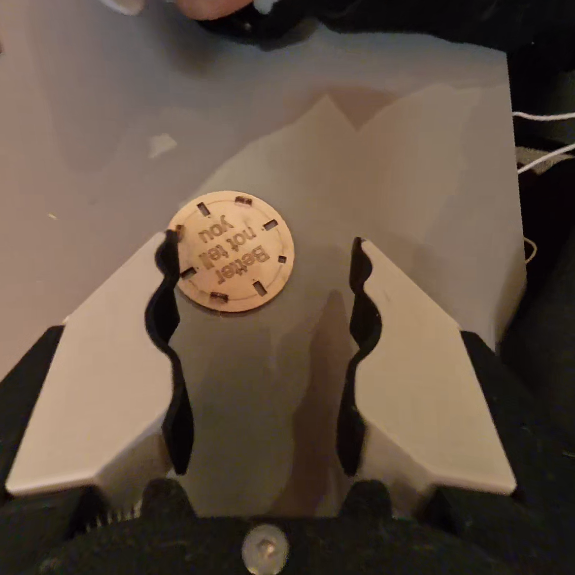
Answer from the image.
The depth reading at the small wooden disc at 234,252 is 163 mm.
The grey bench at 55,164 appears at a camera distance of 156 mm.
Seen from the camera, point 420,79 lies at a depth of 218 mm.
